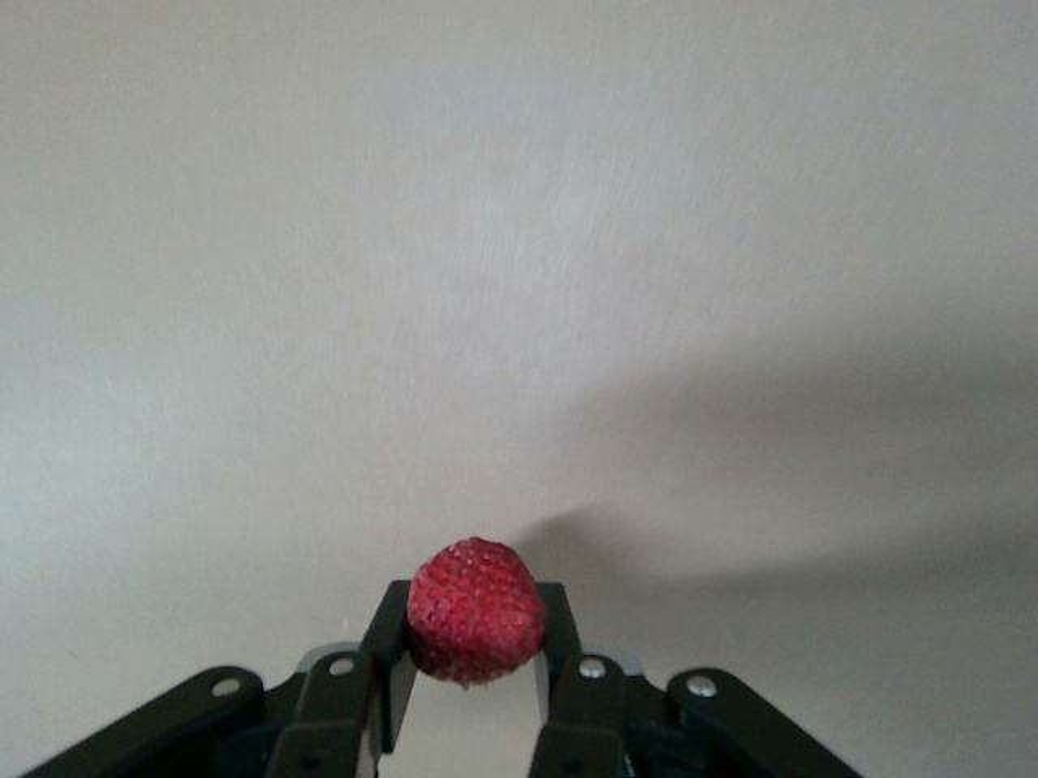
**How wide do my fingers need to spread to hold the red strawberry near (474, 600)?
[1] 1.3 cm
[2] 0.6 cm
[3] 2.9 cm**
3

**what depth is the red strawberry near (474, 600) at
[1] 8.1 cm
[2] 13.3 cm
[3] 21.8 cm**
2

